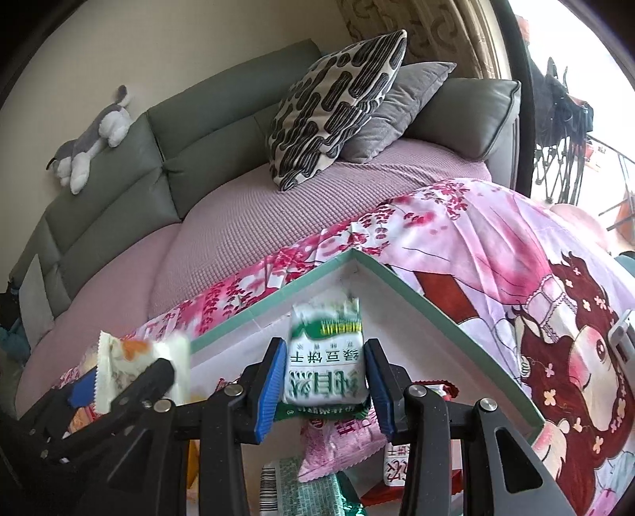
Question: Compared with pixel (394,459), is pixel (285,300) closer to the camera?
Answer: no

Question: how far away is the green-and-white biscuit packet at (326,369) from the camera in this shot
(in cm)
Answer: 11 centimetres

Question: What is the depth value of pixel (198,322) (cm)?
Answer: 27 centimetres

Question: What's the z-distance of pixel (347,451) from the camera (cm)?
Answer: 11 centimetres

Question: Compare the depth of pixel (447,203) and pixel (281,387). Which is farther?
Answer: pixel (447,203)

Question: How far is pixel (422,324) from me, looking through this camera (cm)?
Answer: 18 centimetres

